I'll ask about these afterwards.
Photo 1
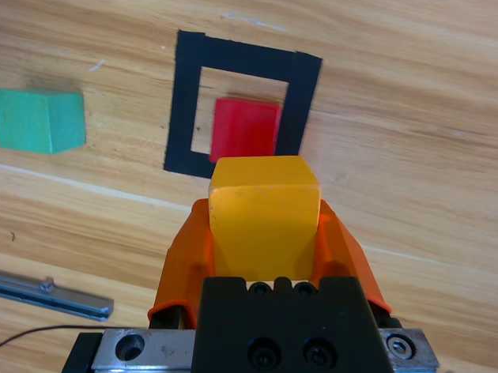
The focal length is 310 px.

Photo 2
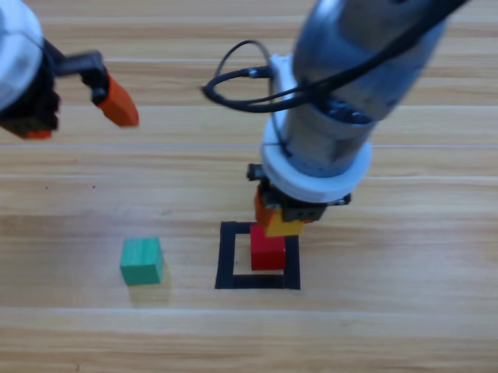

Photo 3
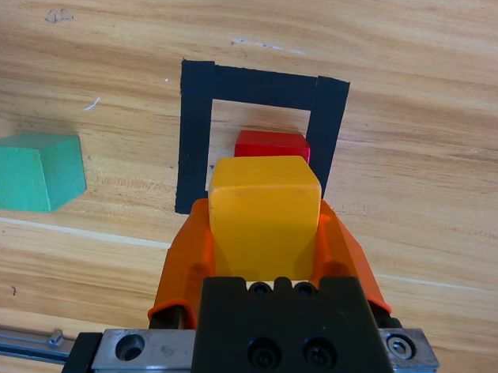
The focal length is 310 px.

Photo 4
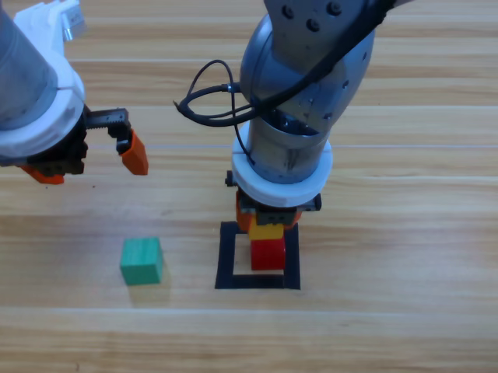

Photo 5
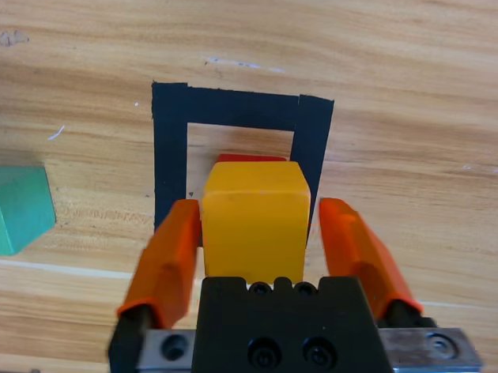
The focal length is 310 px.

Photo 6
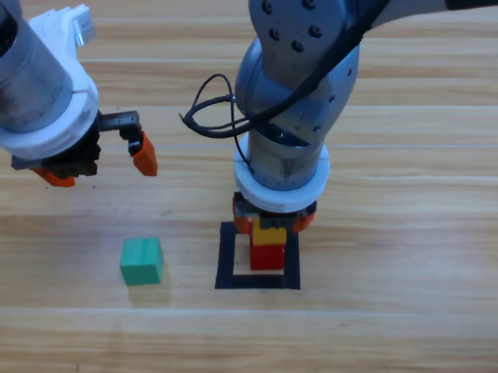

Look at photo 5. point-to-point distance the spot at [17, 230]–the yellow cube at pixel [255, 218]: 0.14 m.
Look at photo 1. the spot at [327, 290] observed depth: 0.08 m.
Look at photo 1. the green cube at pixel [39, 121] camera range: 0.20 m.
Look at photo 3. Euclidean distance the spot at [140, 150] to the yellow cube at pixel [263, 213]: 0.13 m.
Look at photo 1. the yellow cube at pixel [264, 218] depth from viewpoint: 0.12 m.
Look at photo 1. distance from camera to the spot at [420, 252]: 0.25 m.
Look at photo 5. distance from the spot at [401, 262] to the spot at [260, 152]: 0.12 m.
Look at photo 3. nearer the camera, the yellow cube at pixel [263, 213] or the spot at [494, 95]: The yellow cube at pixel [263, 213].
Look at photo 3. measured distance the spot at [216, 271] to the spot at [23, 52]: 0.19 m.
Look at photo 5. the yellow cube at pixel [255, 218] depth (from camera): 0.11 m.
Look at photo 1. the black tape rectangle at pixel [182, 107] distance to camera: 0.23 m.
